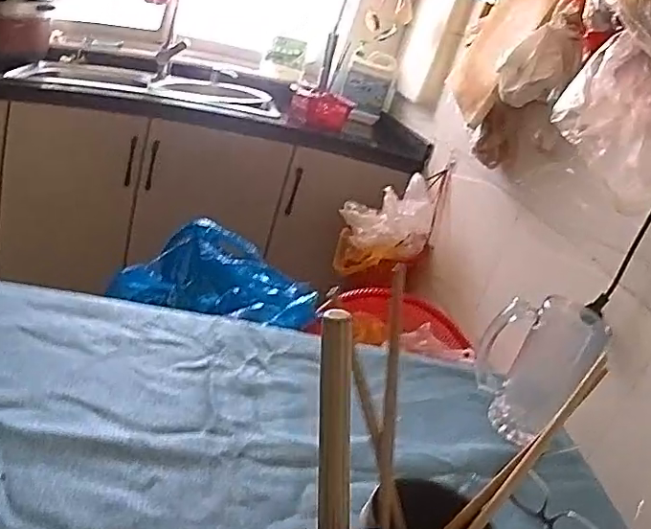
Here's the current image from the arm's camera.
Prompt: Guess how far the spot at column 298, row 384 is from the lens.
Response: Around 56.3 cm

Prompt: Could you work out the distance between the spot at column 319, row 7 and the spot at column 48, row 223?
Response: Around 114.4 cm

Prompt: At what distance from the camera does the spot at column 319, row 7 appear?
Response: Around 191.2 cm

